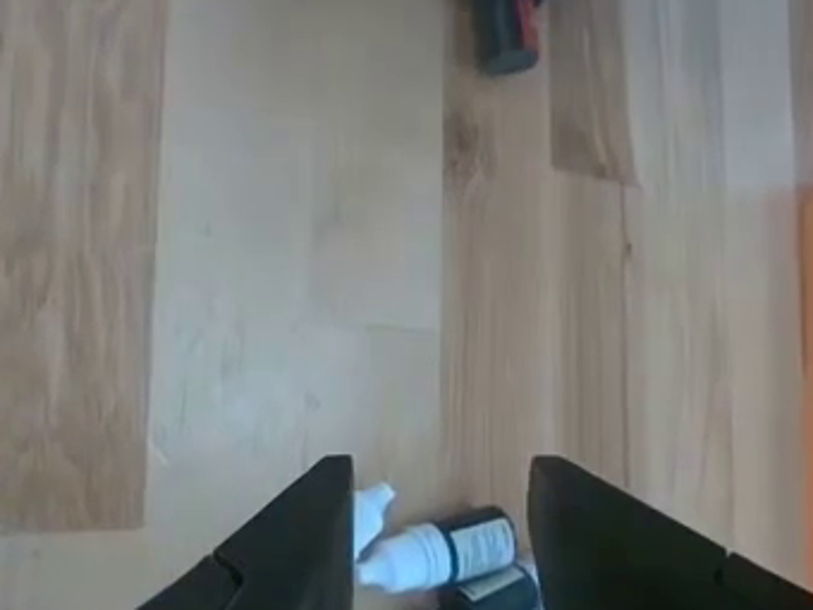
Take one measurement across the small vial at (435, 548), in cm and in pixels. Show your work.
True size ≈ 1.6 cm
Edges: (429, 524), (445, 582)
Apparent size = √((445 − 429)² + (582 − 524)²) = 60 px
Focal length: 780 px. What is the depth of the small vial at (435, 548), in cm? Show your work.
Depth = focal length × true size / apparent size = 780 × 1.6 / 60 = 20.8 cm
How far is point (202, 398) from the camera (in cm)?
20.5
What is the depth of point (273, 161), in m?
0.22
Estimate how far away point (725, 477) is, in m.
0.29
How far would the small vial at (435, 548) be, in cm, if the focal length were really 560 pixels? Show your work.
Depth = focal length × true size / apparent size = 560 × 1.6 / 60 = 14.9 cm
